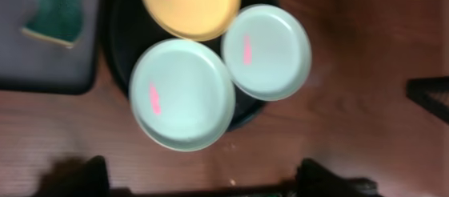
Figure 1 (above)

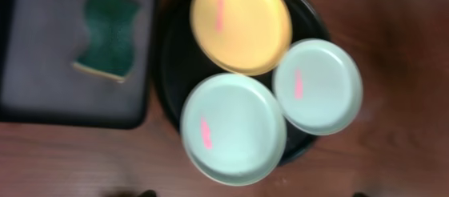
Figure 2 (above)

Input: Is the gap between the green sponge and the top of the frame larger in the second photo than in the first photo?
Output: yes
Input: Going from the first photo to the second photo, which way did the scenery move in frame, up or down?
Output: down
